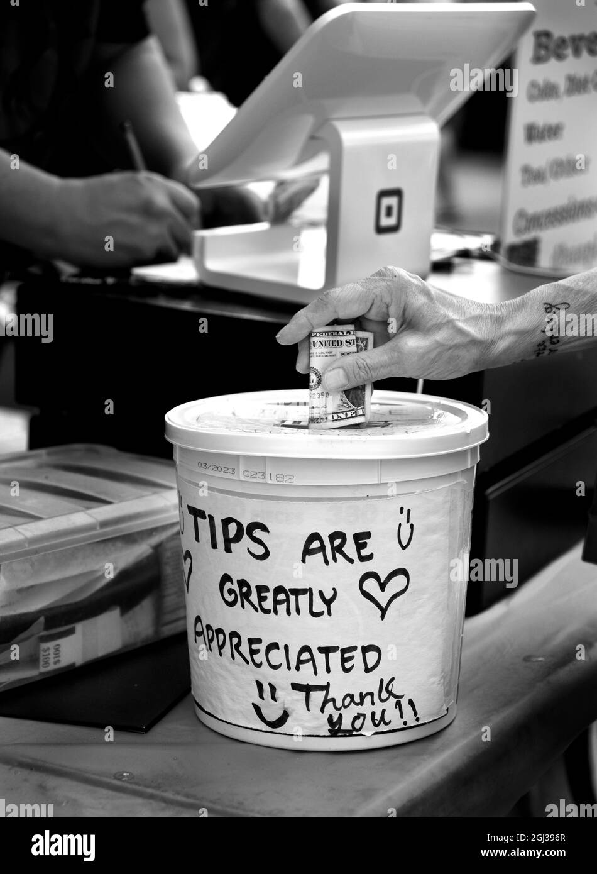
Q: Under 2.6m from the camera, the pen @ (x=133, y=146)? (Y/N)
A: Y
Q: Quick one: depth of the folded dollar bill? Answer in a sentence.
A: The depth at the folded dollar bill is 1.054m.
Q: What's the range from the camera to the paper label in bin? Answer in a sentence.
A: Measured from the camera, the paper label in bin is 1.006m away.
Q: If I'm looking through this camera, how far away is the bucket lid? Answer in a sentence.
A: The distance between the lens and the bucket lid is 0.989m.
